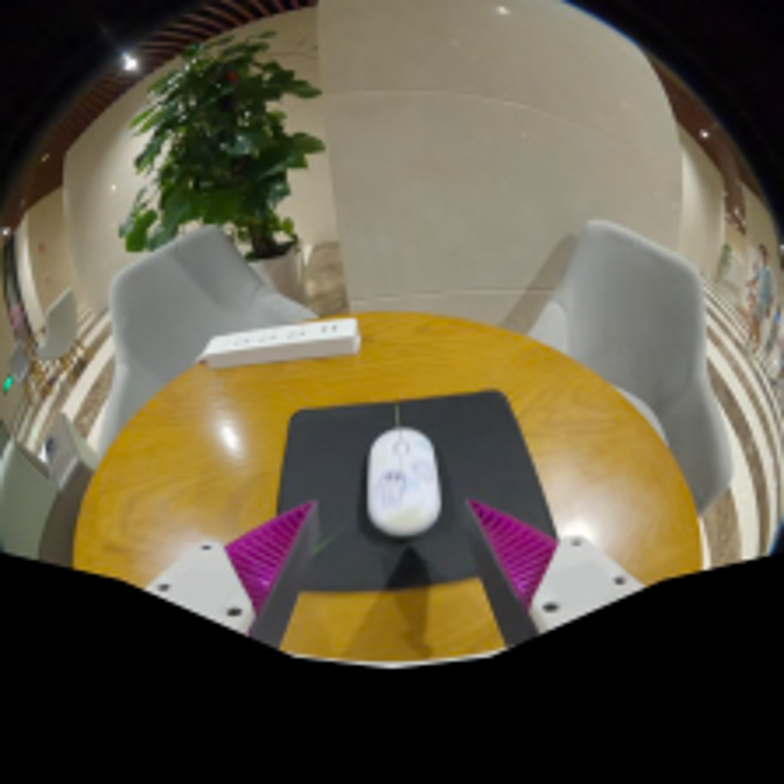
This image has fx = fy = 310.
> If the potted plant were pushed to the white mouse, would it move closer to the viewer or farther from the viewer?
Closer.
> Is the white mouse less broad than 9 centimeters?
Yes.
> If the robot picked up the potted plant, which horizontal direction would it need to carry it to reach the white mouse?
Right.
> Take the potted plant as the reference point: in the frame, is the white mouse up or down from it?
Down.
